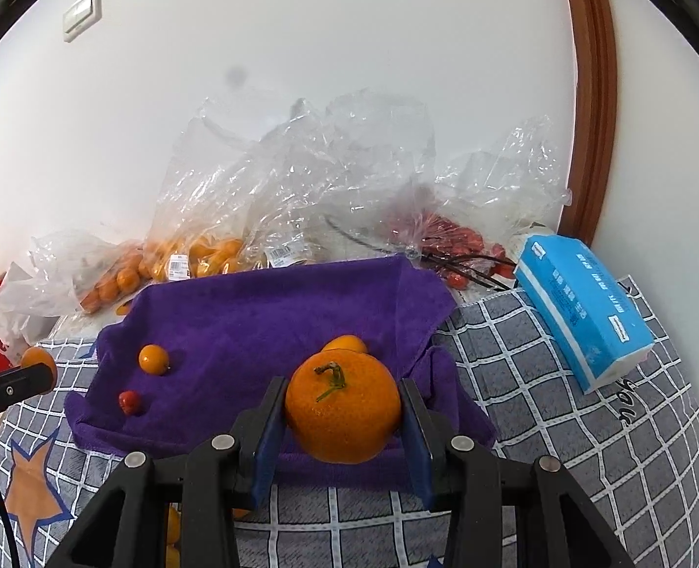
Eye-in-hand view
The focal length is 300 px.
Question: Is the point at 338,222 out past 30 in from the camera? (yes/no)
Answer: no

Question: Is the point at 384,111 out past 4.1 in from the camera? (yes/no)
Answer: yes

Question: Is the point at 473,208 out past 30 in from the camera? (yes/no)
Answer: no

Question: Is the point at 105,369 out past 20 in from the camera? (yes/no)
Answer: no

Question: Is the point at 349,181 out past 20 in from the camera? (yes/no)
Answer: no

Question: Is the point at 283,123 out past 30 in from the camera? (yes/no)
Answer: no

